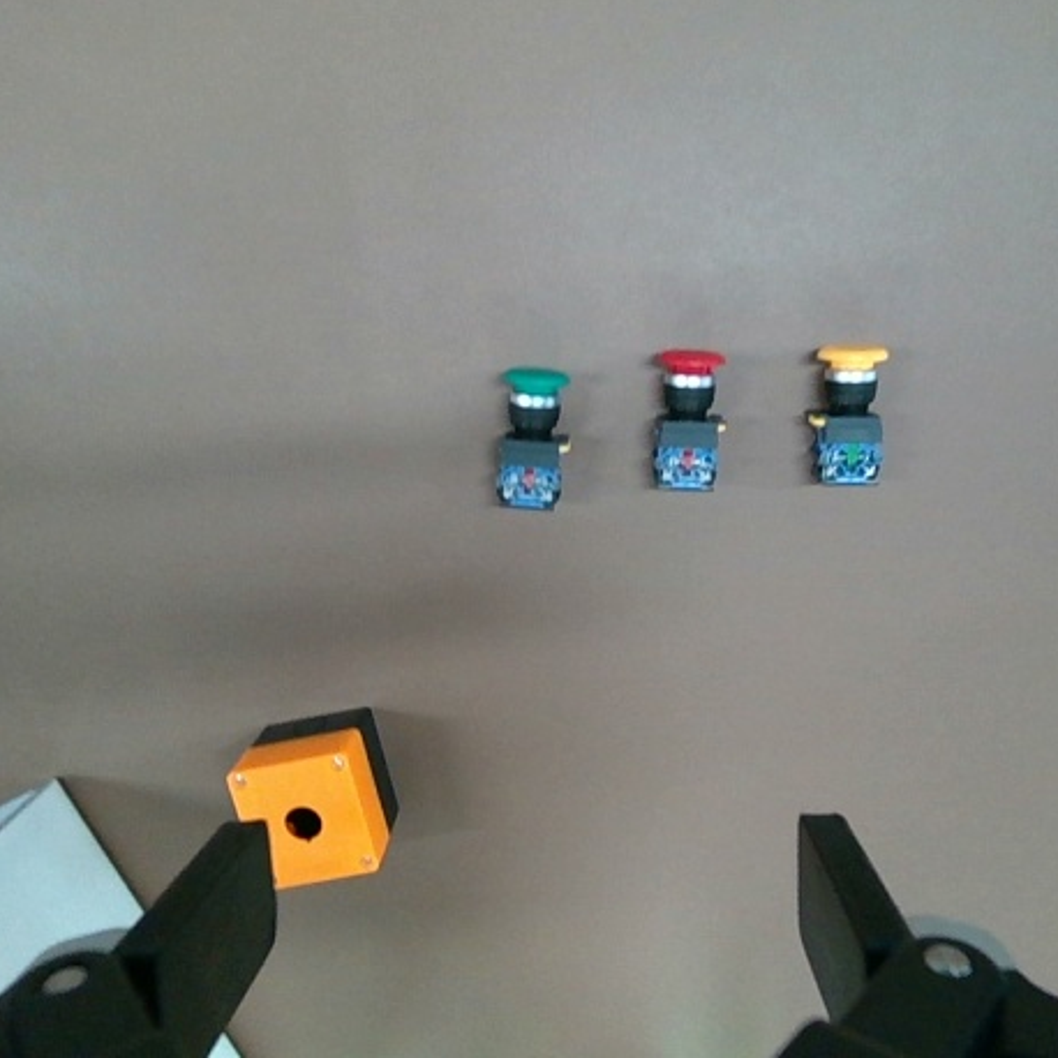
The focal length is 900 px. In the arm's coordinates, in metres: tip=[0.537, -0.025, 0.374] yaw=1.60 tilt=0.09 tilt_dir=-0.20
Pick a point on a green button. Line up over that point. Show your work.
Green button: at (532, 435)
Where the gripper would land: (581, 480)
Offset right in the picture ≈ -0.027 m
Offset up in the picture ≈ 0.030 m
Picture right, in the arm's axes = (cos(yaw), sin(yaw)) = (cos(1.60), sin(1.60)) = (-0.029, 1.000)
Picture up, in the arm's axes = (-sin(yaw), cos(yaw)) = (-1.000, -0.029)
Move = offset right × picture right + offset up × picture up = -0.027 × (-0.029, 1.000) + 0.030 × (-1.000, -0.029) = (-0.029, -0.028) m
Goal = tip + move = (0.537, -0.025) + (-0.029, -0.028) = (0.508, -0.053) m
Distance to move = √((-0.029)² + (-0.028)²) = 0.040 m
Lined up already (within 0.02 m)? 0.040 ≥ 0.02, so no
